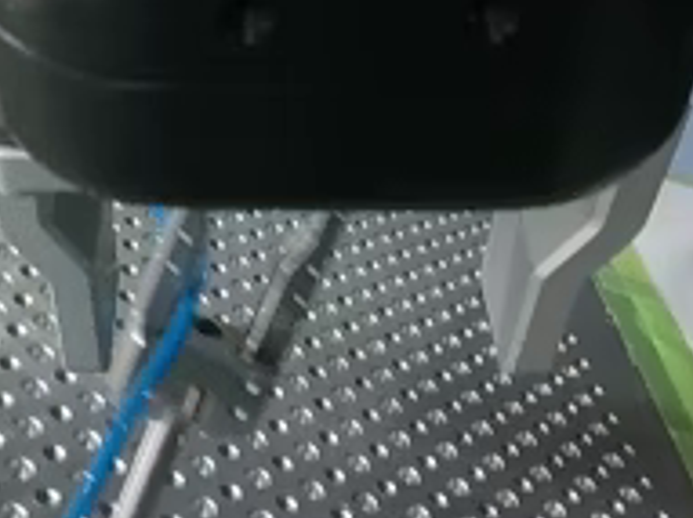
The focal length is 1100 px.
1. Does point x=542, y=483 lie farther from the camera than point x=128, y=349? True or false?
True.
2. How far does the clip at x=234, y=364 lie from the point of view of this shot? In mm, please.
About 210 millimetres from the camera.
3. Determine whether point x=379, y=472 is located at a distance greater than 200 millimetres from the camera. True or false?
True.
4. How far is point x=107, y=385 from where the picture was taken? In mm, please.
381 millimetres from the camera.
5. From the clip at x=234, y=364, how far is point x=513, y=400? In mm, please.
About 289 millimetres, straight-line.
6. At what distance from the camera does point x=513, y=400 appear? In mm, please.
481 millimetres from the camera.
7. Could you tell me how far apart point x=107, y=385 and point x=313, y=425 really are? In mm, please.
About 80 millimetres, straight-line.
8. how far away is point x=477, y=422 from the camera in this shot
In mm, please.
Roughly 457 millimetres.
